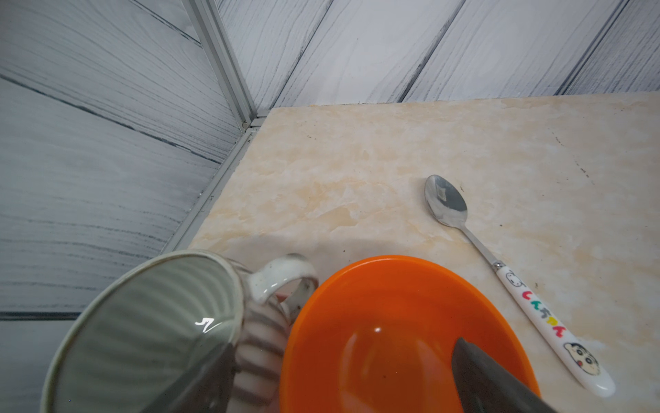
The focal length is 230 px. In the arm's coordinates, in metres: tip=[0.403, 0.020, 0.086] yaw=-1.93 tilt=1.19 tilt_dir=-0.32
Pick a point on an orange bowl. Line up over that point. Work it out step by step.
Orange bowl: pixel (375, 322)
Where the gripper would land: (347, 376)
Gap right in the picture ≈ 0.019 m
Gap up in the picture ≈ 0.029 m
Picture right, in the arm's axes = (cos(yaw), sin(yaw)) = (cos(-1.93), sin(-1.93)) = (-0.352, -0.936)
Picture up, in the arm's axes = (-sin(yaw), cos(yaw)) = (0.936, -0.352)
Move = gap right · picture right + gap up · picture up = 0.019 · (-0.352, -0.936) + 0.029 · (0.936, -0.352) = (0.020, -0.028) m
Goal = tip + move = (0.403, 0.020) + (0.020, -0.028) = (0.423, -0.008) m
Distance to move = √(0.020² + (-0.028)²) = 0.034 m
Lined up before moving (within 0.02 m)? 0.034 ≥ 0.02, so no
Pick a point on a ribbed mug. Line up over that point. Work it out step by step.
Ribbed mug: pixel (150, 322)
Where the gripper would land: (347, 376)
Gap right in the picture ≈ -0.105 m
Gap up in the picture ≈ 0.018 m
Picture right, in the arm's axes = (cos(yaw), sin(yaw)) = (cos(-1.93), sin(-1.93)) = (-0.352, -0.936)
Picture up, in the arm's axes = (-sin(yaw), cos(yaw)) = (0.936, -0.352)
Move = gap right · picture right + gap up · picture up = -0.105 · (-0.352, -0.936) + 0.018 · (0.936, -0.352) = (0.054, 0.092) m
Goal = tip + move = (0.403, 0.020) + (0.054, 0.092) = (0.457, 0.112) m
Distance to move = √(0.054² + 0.092²) = 0.107 m
Lined up before moving (within 0.02 m)? 0.107 ≥ 0.02, so no
